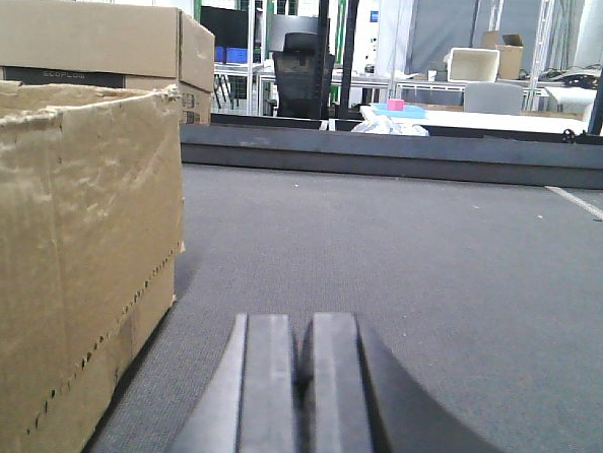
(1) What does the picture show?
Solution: A gripper points across a dark, flat surface with a cardboard box on the left and more boxes and a chair in the background.
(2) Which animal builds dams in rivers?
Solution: The beaver
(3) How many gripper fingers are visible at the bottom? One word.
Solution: Two
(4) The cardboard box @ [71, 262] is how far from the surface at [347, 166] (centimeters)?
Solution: 85 cm or so.
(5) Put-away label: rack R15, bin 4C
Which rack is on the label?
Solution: Rack R15
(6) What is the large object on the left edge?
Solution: A cardboard box
